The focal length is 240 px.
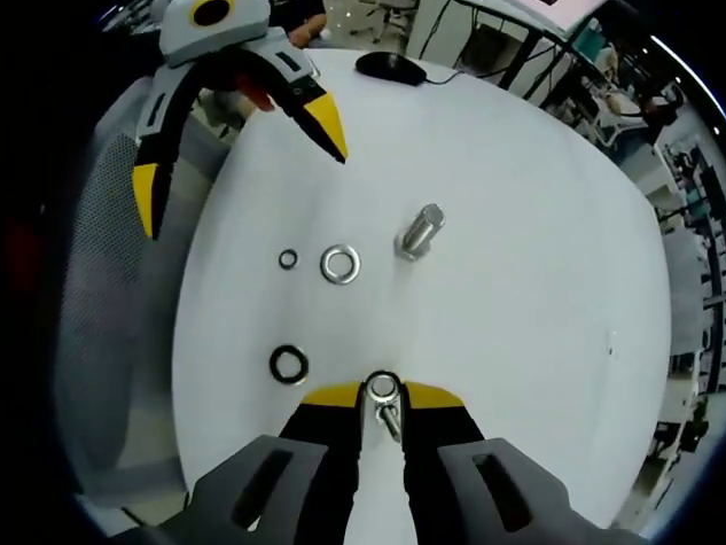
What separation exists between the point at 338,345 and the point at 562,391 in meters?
0.283

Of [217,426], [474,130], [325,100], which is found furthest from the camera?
[474,130]

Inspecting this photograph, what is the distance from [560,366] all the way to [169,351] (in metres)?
0.444

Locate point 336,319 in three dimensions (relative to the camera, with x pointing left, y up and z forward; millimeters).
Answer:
(23, -40, 204)

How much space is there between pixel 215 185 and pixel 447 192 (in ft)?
0.846

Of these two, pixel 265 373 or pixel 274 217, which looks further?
pixel 274 217

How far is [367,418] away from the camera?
186 mm

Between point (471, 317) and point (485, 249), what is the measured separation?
7.3cm

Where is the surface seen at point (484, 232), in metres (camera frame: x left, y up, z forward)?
(-0.129, 0.043, 0.234)

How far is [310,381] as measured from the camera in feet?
0.623

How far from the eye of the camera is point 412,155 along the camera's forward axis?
9.78 inches

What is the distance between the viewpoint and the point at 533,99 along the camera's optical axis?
3.627ft

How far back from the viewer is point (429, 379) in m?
0.197

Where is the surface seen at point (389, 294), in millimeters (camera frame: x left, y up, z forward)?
(-23, -19, 212)

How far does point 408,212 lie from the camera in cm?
23.1

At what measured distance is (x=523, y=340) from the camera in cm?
21.1

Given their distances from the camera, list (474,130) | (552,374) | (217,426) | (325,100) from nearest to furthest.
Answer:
(325,100) → (217,426) → (552,374) → (474,130)

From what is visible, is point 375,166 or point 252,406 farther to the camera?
point 375,166

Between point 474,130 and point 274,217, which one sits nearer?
point 274,217

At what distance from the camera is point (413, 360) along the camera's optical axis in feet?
0.657

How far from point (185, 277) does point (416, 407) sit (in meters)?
0.239

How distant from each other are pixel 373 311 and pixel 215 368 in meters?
0.160

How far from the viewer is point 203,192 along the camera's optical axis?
0.226 meters
